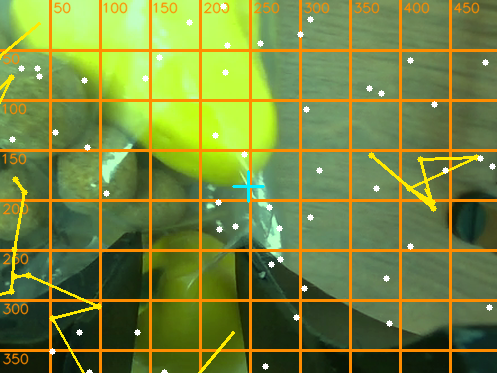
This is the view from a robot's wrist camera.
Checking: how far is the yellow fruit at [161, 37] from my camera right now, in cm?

12.6 centimetres

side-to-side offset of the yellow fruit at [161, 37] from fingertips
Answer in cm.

Left 0.7 centimetres

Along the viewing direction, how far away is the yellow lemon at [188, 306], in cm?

13.4 centimetres

